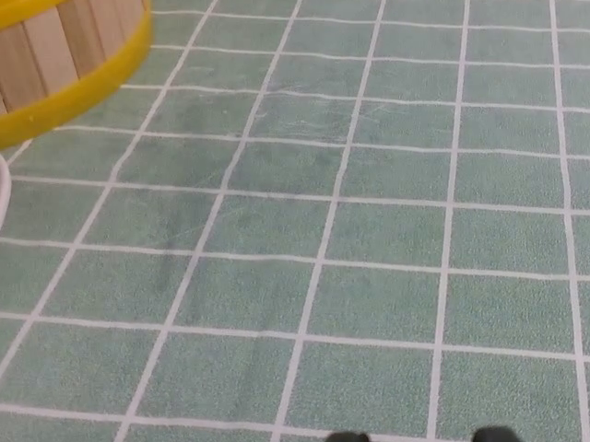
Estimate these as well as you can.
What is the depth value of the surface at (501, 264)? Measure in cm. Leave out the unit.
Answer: 31.4
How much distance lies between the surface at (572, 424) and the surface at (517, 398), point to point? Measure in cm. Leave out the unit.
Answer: 1.9
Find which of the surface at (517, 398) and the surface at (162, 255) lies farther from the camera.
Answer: surface at (162, 255)
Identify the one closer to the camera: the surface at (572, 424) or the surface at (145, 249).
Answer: surface at (572, 424)
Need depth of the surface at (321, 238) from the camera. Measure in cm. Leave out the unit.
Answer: 33.5
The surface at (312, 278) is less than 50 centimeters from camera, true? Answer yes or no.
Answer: yes
